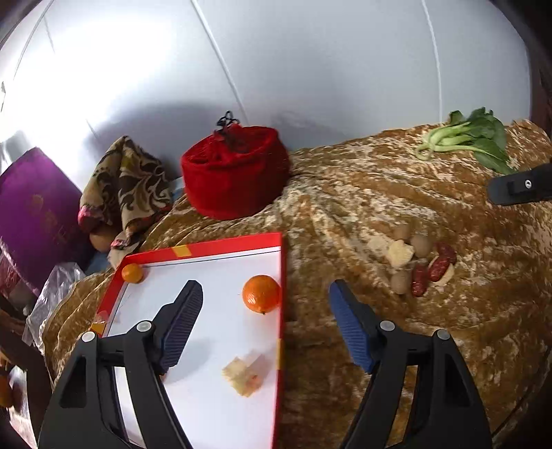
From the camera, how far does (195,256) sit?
0.865ft

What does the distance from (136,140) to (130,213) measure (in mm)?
216

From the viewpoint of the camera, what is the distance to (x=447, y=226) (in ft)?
0.592

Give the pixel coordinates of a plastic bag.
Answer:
[55,287]

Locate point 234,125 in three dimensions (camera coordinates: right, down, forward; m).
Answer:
(-0.045, -0.146, 0.282)

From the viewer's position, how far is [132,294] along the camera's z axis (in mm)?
256

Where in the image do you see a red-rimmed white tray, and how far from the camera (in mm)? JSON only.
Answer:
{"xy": [221, 249], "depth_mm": 250}

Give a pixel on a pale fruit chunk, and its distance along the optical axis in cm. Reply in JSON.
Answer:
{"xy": [246, 375], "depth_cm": 12.8}

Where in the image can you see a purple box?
(31, 214)

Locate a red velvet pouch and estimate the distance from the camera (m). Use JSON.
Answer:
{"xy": [235, 172], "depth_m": 0.261}

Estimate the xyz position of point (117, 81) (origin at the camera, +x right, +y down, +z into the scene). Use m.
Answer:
(-0.311, -0.306, 0.286)

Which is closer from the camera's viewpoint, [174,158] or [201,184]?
[201,184]

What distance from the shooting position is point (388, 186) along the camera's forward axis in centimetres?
23.4

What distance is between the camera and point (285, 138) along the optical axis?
0.375 meters

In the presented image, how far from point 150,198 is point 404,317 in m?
0.434

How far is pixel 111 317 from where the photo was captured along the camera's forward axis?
0.746ft

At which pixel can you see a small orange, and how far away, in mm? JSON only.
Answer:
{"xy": [132, 273], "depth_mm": 259}

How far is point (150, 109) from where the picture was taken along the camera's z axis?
0.343 meters

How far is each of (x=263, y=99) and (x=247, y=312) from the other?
332mm

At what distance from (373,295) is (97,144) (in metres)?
0.655

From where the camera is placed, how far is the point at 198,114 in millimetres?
353

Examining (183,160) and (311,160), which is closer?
(183,160)

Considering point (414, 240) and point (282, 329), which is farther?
point (414, 240)
